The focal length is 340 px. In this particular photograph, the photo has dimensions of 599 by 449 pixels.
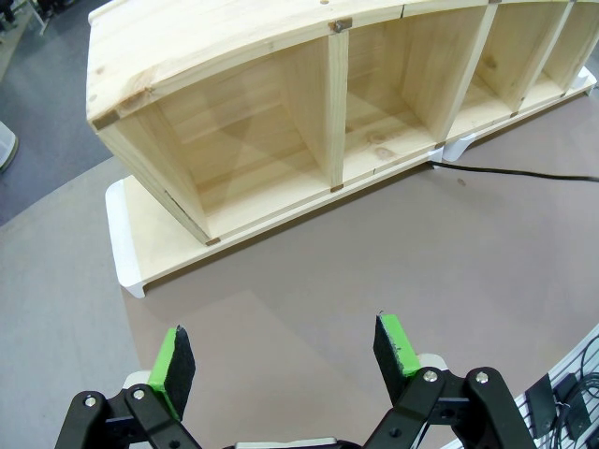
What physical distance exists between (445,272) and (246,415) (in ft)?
1.185

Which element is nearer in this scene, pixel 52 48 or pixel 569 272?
pixel 569 272

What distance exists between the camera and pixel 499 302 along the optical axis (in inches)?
17.82

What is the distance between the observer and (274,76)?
1.555ft

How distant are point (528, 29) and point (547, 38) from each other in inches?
1.51

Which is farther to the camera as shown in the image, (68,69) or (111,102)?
(68,69)

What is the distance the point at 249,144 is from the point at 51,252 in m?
1.612

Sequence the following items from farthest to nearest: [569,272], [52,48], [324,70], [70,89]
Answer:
[52,48]
[70,89]
[569,272]
[324,70]

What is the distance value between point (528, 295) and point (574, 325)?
4.53 inches

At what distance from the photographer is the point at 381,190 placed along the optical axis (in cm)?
53.7

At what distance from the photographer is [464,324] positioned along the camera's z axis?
0.448 meters

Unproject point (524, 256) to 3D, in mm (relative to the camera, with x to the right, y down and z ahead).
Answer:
(373, 45, 474)

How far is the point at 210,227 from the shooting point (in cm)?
46.6

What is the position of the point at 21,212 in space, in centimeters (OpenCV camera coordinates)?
(-168.1, -10.1, 155.3)

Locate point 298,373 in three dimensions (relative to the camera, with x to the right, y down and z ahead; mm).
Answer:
(-2, 202, 446)

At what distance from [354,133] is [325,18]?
283mm

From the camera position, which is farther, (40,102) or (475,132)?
(40,102)

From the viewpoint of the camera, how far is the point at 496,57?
471 millimetres

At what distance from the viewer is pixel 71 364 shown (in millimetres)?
1270

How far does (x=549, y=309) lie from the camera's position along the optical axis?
17.17 inches

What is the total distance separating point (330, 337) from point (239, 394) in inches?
6.16

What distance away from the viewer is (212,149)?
51.2 cm

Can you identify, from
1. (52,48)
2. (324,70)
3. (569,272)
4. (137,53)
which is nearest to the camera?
(137,53)
